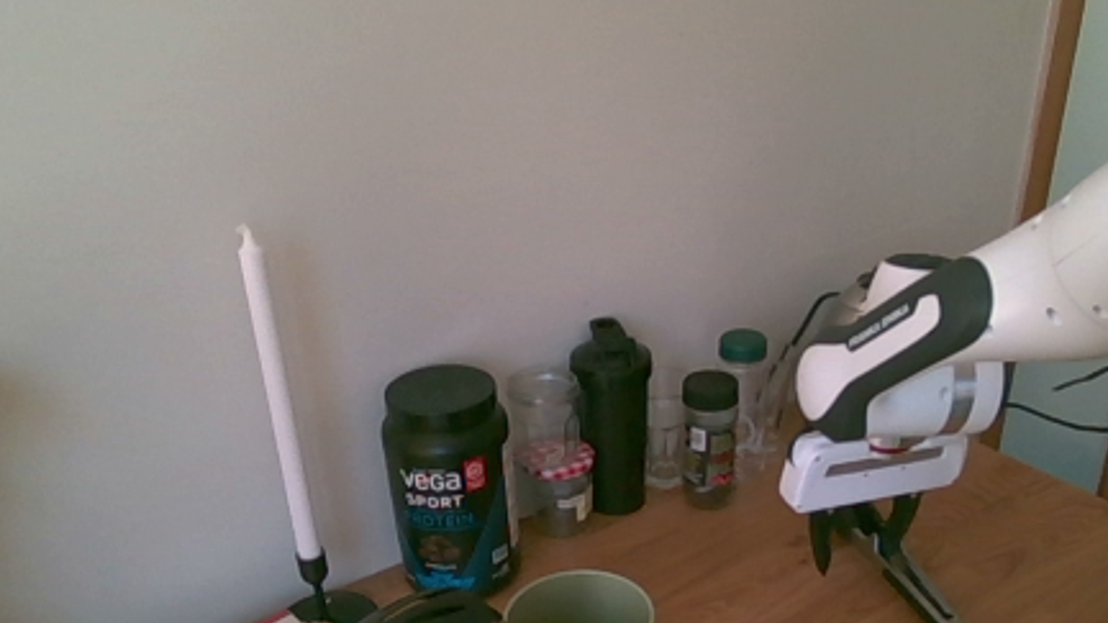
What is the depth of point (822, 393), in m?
0.83
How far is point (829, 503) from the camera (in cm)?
100.7
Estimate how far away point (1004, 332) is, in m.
0.66
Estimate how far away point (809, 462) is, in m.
0.97
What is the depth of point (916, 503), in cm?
106.1
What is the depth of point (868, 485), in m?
1.01
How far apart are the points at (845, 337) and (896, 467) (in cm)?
25.5
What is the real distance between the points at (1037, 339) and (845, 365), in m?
0.17
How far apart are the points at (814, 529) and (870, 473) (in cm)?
8.8
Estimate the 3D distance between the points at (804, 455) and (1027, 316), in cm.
34.8
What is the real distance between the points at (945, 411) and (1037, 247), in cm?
22.0
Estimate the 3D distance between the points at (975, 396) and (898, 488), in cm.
21.3
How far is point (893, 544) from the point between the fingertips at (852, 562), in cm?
4.8
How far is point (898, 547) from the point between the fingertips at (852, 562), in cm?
5.2
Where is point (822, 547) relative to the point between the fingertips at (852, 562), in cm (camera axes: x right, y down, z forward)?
-4.3, -2.1, -4.7
